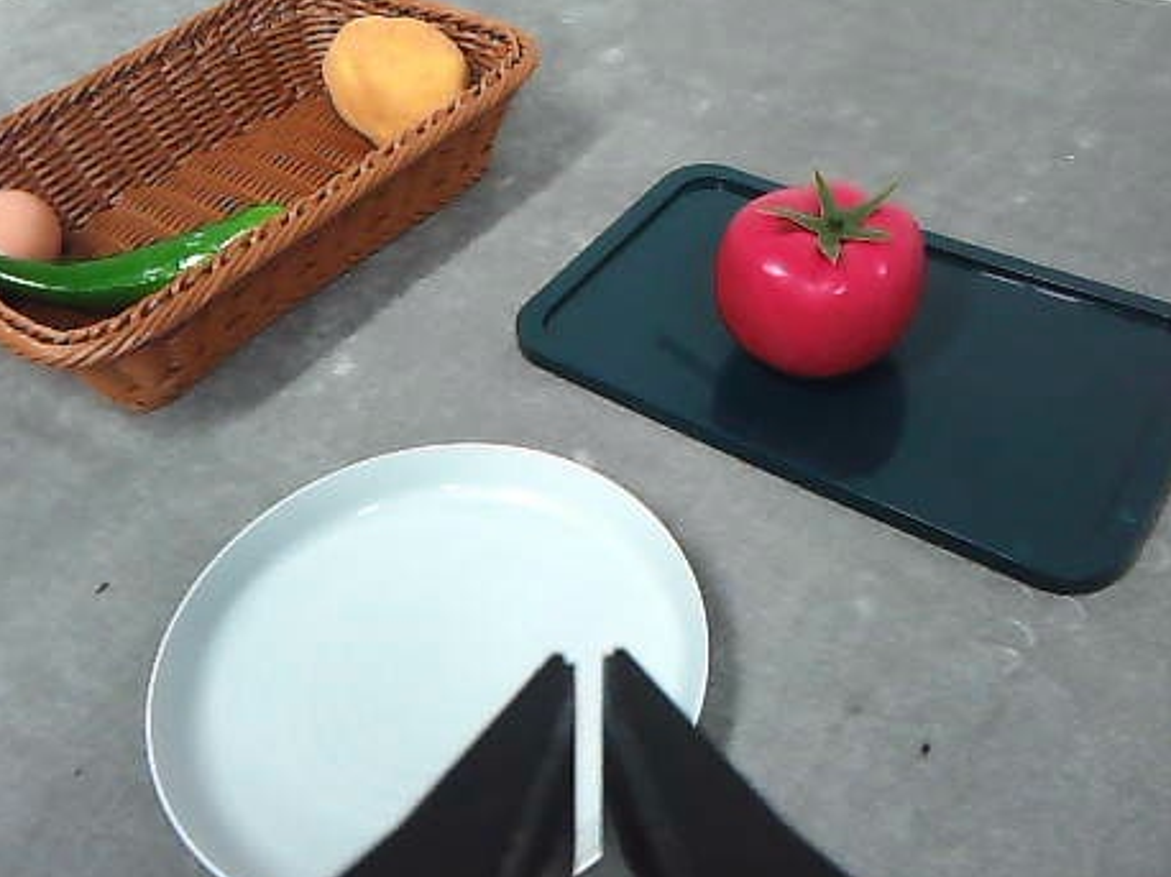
(1) Looking at this photo, what's the depth of the tray in cm? No need to be exact.
Solution: 45 cm
(2) Looking at the tomato, how wide is it in cm? No need to be exact.
Solution: 8 cm
